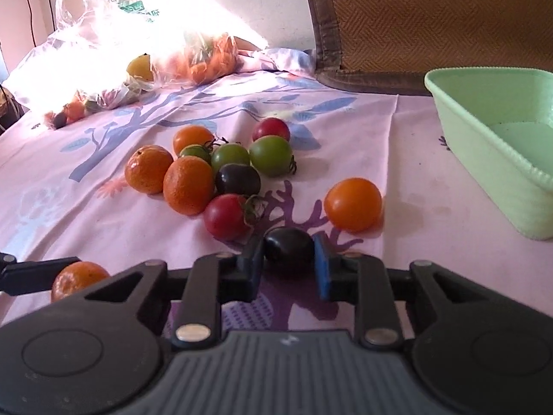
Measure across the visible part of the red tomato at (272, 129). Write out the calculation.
Physical size ≈ 2.8 cm
Endpoints: (254, 129), (289, 129)
Apparent size = 289 - 254 = 35 px
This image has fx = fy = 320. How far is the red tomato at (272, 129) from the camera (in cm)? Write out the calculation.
Distance = focal length · physical size / apparent size = 320 · 2.8 / 35 = 25.6 cm
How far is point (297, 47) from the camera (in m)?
0.46
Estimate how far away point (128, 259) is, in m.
0.18
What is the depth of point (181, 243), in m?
0.18
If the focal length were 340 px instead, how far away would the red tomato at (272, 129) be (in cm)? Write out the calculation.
Distance = focal length · physical size / apparent size = 340 · 2.8 / 35 = 27.2 cm
